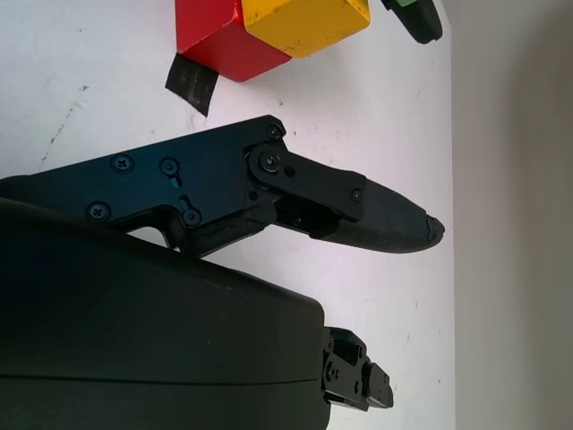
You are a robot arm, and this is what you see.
- How much extra depth does the black tape seen at <189, 82> have over the yellow block seen at <304, 23>? In centimetres, please.
- ~3 cm.
- Estimate how far from the lens the red block seen at <209, 36> is. In centimetres, please.
- ~18 cm.
- the surface at <484, 69> further than 72 cm from cam
True or false?
- True.
- I want to know how far the surface at <370, 280> is from the camera. In centimetres, please.
- ~36 cm.
- How far is the surface at <158, 358> from where the picture was taken? In centimetres, please.
- ~6 cm.
- In this picture, how far from the camera is the surface at <372, 205>? In centimetres, please.
- ~10 cm.
- Work out how far the yellow block seen at <304, 23> is from the red block seen at <209, 36>. In centimetres, please.
- ~5 cm.
- How far away from the viewer does the surface at <139, 387> sit? In centimetres, please.
- ~6 cm.
